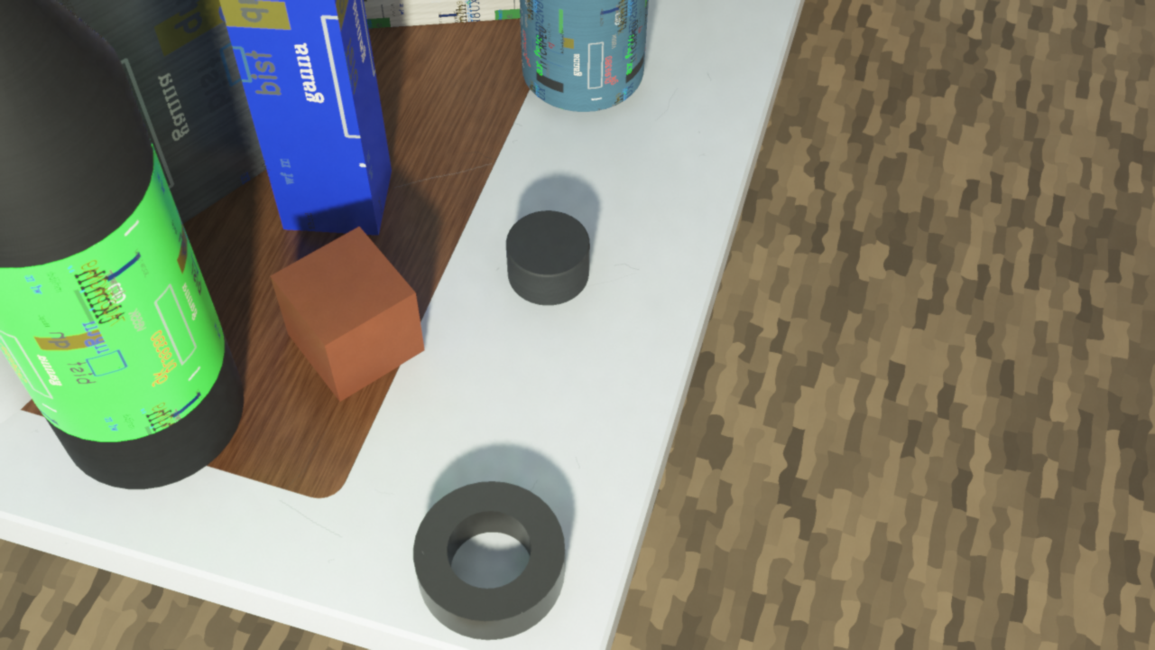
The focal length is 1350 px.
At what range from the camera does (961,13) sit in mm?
1774

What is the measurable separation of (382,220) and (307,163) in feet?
0.181

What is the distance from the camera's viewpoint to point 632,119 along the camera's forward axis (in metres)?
0.662

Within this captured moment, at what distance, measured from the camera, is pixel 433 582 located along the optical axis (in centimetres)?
50.4

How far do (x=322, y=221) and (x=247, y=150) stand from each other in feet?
0.166

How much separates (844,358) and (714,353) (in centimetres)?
14.2

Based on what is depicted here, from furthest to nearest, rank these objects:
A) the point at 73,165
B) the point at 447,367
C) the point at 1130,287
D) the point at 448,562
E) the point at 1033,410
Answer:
the point at 1130,287 → the point at 1033,410 → the point at 447,367 → the point at 448,562 → the point at 73,165

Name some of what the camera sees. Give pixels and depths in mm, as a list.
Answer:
- cylinder (548, 257): 585 mm
- block (349, 312): 543 mm

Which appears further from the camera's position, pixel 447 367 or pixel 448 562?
pixel 447 367

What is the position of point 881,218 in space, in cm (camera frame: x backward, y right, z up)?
(-157.9, 35.6, 12.5)

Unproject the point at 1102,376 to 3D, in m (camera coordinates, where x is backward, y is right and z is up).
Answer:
(-1.457, 0.568, -0.056)

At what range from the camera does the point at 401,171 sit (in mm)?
642

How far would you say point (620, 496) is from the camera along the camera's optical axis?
546mm

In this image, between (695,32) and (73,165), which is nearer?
(73,165)

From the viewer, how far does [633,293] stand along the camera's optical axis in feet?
1.978

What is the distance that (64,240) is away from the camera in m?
0.418

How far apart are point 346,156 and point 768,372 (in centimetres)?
94.2

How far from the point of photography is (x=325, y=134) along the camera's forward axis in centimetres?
56.4
